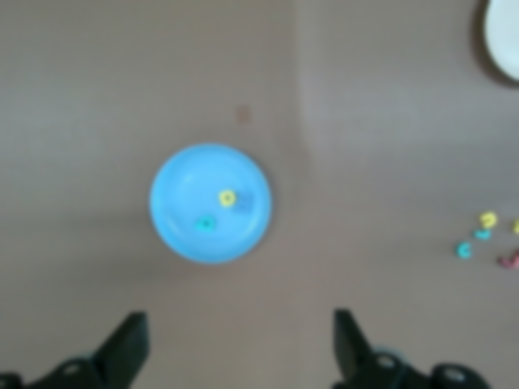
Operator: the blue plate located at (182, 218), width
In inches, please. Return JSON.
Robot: {"result_in": 7.9}
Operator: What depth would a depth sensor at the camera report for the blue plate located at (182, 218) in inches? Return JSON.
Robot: {"result_in": 21.3}
